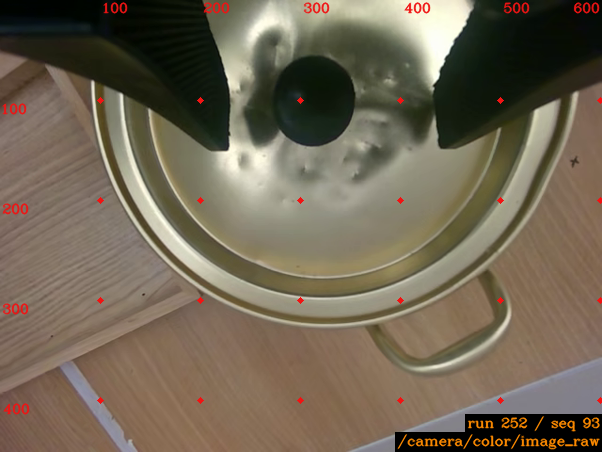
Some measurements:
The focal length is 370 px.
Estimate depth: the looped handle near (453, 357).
0.130 m
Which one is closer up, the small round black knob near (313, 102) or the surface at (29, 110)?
The small round black knob near (313, 102)
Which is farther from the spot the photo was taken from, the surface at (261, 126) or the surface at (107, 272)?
The surface at (107, 272)
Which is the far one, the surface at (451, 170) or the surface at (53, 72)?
The surface at (53, 72)
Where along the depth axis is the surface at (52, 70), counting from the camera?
0.187 m
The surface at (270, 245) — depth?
0.148 m
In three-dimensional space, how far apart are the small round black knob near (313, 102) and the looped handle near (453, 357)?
0.100 m
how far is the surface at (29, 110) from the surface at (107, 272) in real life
0.104 m
